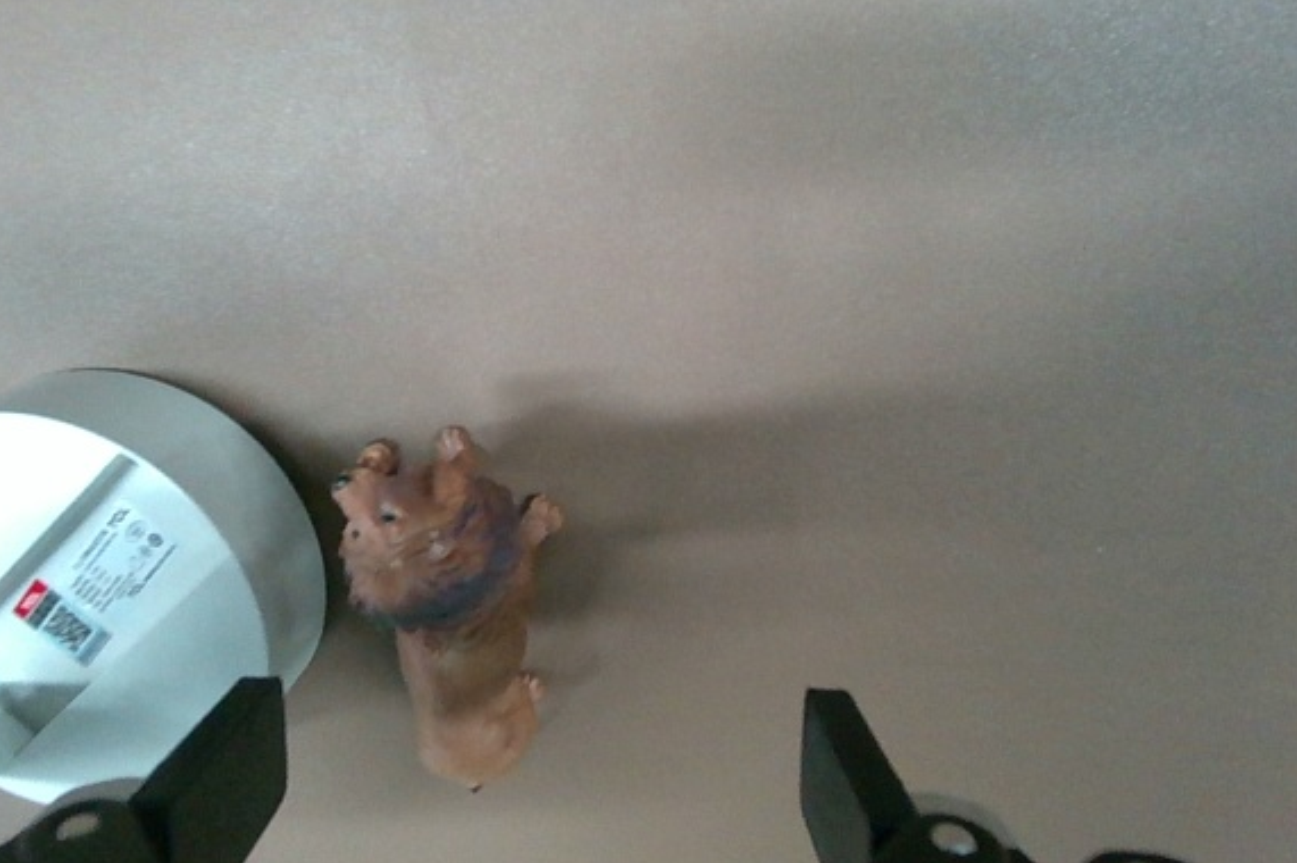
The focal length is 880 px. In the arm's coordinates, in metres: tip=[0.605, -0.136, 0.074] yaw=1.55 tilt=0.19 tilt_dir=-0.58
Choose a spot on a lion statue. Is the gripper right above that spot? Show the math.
Lion statue: pixel (446, 600)
Going straight down, the gripper lands at: (591, 561)
Error right in the image ≈ -0.018 m
Error up in the image ≈ 0.024 m (as if seen from straight overhead; perspective puts the point's pixel below the landing spot)
Image right, in the arm's axes = (cos(yaw), sin(yaw)) = (cos(1.55), sin(1.55)) = (0.021, 1.000)
Image up, in the arm's axes = (-sin(yaw), cos(yaw)) = (-1.000, 0.021)
Move = error right × image right + error up × image up = -0.018 × (0.021, 1.000) + 0.024 × (-1.000, 0.021) = (-0.024, -0.017) m
Goal = tip + move = (0.605, -0.136) + (-0.024, -0.017) = (0.581, -0.153) m
Distance to move = √((-0.024)² + (-0.017)²) = 0.029 m
Lined up (within 0.02 m)? 0.029 ≥ 0.02, so no
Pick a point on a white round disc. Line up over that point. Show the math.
White round disc: pixel (207, 509)
Going straight down, the gripper lands at: (591, 561)
Error right in the image ≈ -0.089 m
Error up in the image ≈ 0.025 m
Image right, in the arm's axes = (cos(yaw), sin(yaw)) = (cos(1.55), sin(1.55)) = (0.021, 1.000)
Image up, in the arm's axes = (-sin(yaw), cos(yaw)) = (-1.000, 0.021)
Move = error right × image right + error up × image up = -0.089 × (0.021, 1.000) + 0.025 × (-1.000, 0.021) = (-0.027, -0.088) m
Goal = tip + move = (0.605, -0.136) + (-0.027, -0.088) = (0.578, -0.224) m
Distance to move = √((-0.027)² + (-0.088)²) = 0.092 m
Lined up before moving (within 0.02 m)? 0.092 ≥ 0.02, so no
